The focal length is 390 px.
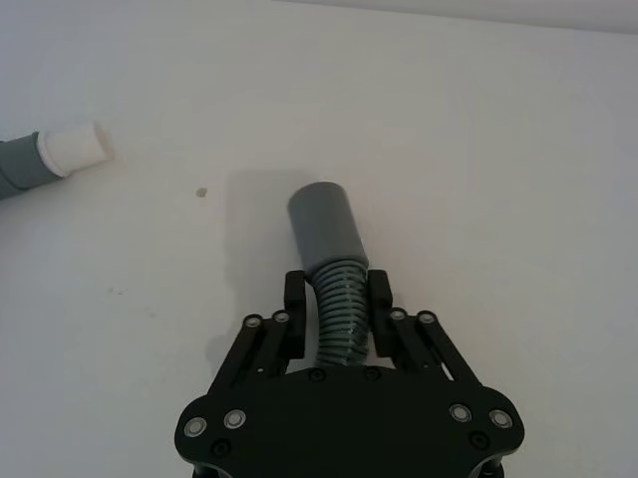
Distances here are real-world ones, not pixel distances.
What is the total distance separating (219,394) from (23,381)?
12.6 cm

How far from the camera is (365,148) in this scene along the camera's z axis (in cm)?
22.4

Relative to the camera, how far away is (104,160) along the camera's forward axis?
216 mm

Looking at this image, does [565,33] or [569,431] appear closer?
[569,431]

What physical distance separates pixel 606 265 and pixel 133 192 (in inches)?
9.79

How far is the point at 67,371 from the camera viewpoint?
0.177 m

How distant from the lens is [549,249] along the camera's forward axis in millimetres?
198

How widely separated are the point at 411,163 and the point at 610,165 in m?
0.111

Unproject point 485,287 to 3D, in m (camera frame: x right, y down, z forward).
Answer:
(0.080, 0.024, 0.190)

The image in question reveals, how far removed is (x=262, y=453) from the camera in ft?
0.306

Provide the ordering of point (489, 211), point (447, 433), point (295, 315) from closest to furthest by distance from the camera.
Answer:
point (447, 433) → point (295, 315) → point (489, 211)

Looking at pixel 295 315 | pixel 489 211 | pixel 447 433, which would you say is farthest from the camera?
pixel 489 211

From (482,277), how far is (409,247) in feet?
0.126

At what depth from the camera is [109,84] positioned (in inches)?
9.75

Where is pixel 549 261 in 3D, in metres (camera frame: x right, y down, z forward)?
(0.115, 0.011, 0.195)

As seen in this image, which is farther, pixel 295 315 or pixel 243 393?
pixel 295 315

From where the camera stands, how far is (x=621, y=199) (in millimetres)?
208

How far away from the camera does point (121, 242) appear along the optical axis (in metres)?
0.201

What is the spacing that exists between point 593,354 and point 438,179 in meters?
0.110

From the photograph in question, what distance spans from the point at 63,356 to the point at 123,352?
2.7 cm

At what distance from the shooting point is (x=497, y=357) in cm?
17.5

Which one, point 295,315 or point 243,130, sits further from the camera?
point 243,130

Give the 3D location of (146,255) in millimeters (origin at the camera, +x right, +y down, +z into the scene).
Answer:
(-89, 8, 199)
